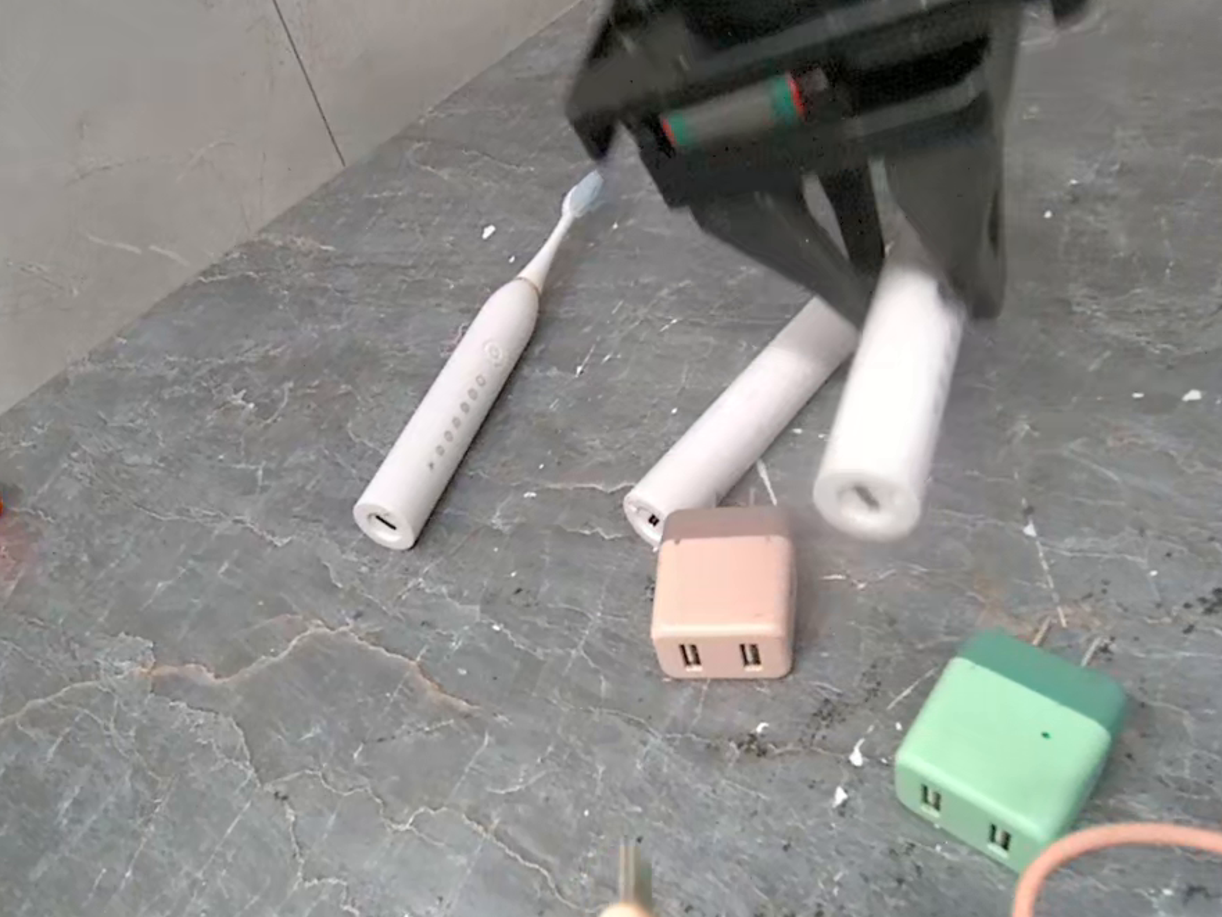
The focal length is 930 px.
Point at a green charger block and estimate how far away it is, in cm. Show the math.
Position in the image: (1013, 733)
Endpoints: (957, 836), (1058, 656)
Size in the image = sqrt((1058 - 957)**2 + (836 - 656)**2) = 206 px
True size ~ 4.9 cm
Distance from the camera = focal length * true size / size in the image = 930 * 4.9 / 206 = 22.1 cm
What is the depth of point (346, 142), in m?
0.651
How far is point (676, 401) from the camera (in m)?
0.367
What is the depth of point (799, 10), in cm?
16.5
